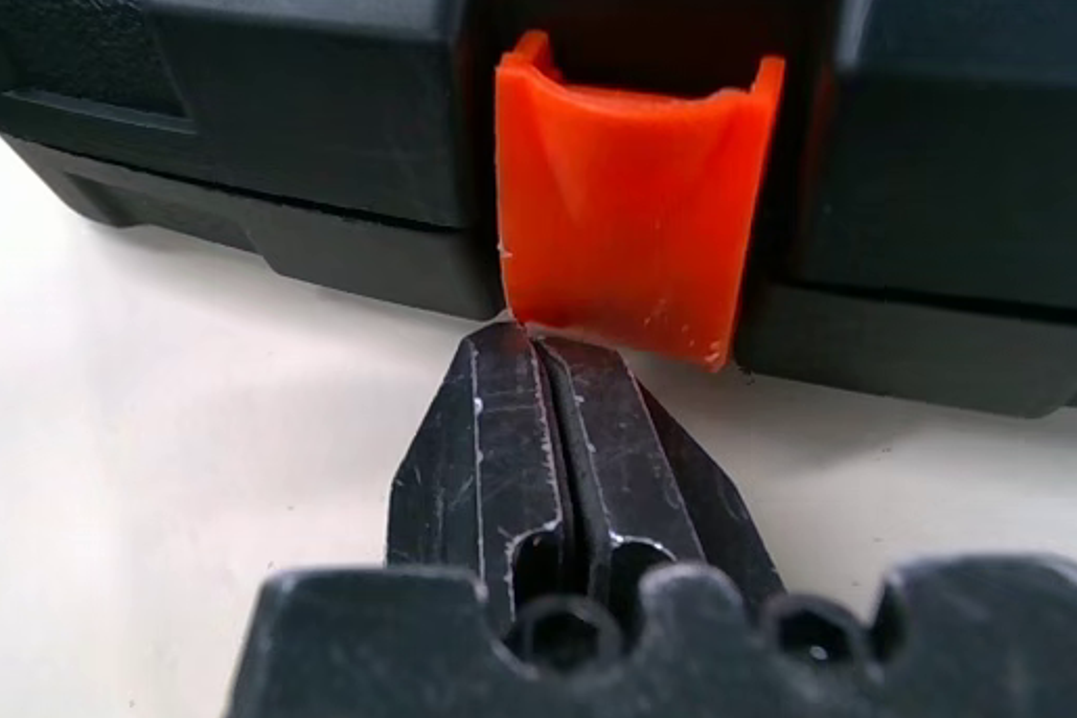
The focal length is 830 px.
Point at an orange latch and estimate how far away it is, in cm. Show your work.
Position in the image: (628, 229)
Endpoints: (495, 162), (754, 214)
Size in pixels = sqrt((754 - 495)^2 + (214 - 162)^2) = 264 px
Physical size ≈ 2.7 cm
Depth = focal length * physical size / size in pixels = 830 * 2.7 / 264 = 8.5 cm
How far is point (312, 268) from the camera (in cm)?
12.3
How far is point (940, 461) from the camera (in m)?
0.104
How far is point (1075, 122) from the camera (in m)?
0.068
